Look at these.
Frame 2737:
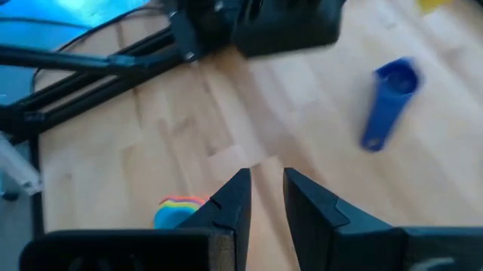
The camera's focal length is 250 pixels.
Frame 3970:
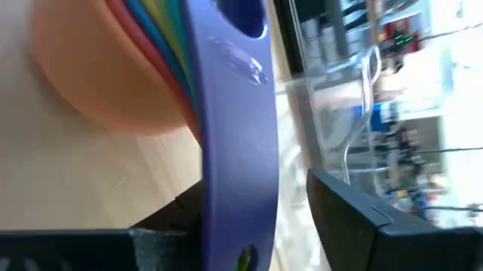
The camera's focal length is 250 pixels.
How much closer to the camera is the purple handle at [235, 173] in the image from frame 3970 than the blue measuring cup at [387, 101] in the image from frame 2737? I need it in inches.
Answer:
9.9
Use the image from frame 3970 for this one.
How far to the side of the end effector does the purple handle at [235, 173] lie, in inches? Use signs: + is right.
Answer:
-0.5
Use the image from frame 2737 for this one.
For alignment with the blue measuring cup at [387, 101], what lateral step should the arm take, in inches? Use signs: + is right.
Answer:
+6.8
